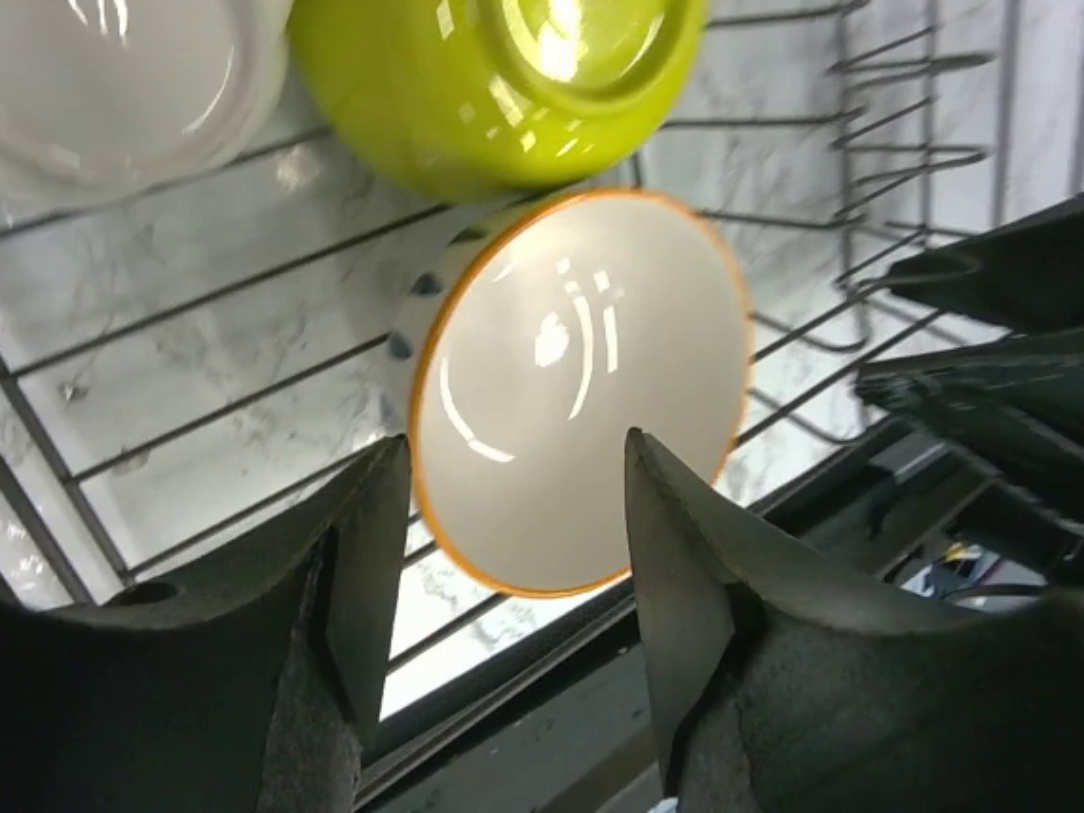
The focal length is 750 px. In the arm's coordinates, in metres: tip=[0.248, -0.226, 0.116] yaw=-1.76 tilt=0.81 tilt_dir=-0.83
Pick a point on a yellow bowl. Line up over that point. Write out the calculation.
Yellow bowl: at (494, 48)
Spot straight below the gripper: (339, 347)
Offset right in the picture ~ 0.010 m
Offset up in the picture ~ 0.079 m
Picture right, in the arm's axes = (cos(yaw), sin(yaw)) = (cos(-1.76), sin(-1.76)) = (-0.188, -0.982)
Picture up, in the arm's axes = (-sin(yaw), cos(yaw)) = (0.982, -0.188)
Move = offset right * picture right + offset up * picture up = 0.010 * (-0.188, -0.982) + 0.079 * (0.982, -0.188) = (0.076, -0.025) m
Goal = tip + move = (0.248, -0.226) + (0.076, -0.025) = (0.324, -0.251) m
Length of the move = sqrt(0.076**2 + (-0.025)**2) = 0.080 m
Already lined up (within 0.02 m)? 0.080 >= 0.02, so no
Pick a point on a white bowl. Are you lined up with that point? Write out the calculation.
White bowl: at (629, 285)
Spot straight below the gripper: (339, 347)
Offset right in the picture ~ 0.065 m
Offset up in the picture ~ 0.023 m
Picture right, in the arm's axes = (cos(yaw), sin(yaw)) = (cos(-1.76), sin(-1.76)) = (-0.188, -0.982)
Picture up, in the arm's axes = (-sin(yaw), cos(yaw)) = (0.982, -0.188)
Move = offset right * picture right + offset up * picture up = 0.065 * (-0.188, -0.982) + 0.023 * (0.982, -0.188) = (0.010, -0.068) m
Goal = tip + move = (0.248, -0.226) + (0.010, -0.068) = (0.258, -0.294) m
Length of the move = sqrt(0.010**2 + (-0.068)**2) = 0.069 m
Lined up (within 0.02 m)? 0.069 >= 0.02, so no
